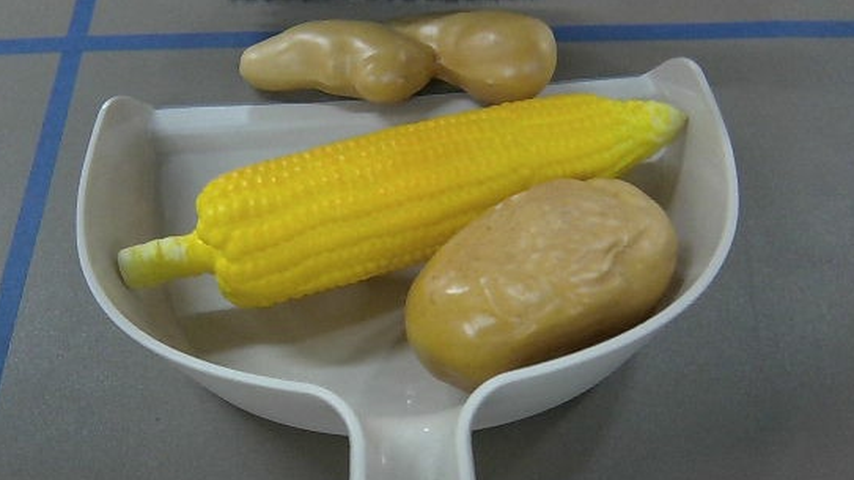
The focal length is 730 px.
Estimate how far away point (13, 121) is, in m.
0.328
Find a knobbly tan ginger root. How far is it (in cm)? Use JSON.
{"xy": [340, 57], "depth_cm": 29.3}
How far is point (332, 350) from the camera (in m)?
0.267
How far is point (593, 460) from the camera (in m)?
0.249
